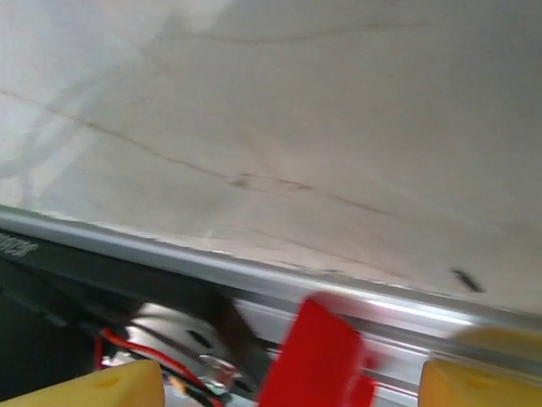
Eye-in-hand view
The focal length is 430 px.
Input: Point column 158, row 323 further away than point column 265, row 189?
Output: Yes
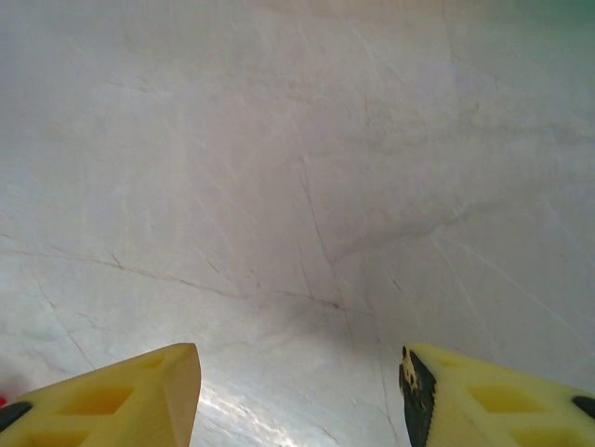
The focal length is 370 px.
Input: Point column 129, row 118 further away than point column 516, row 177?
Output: Yes
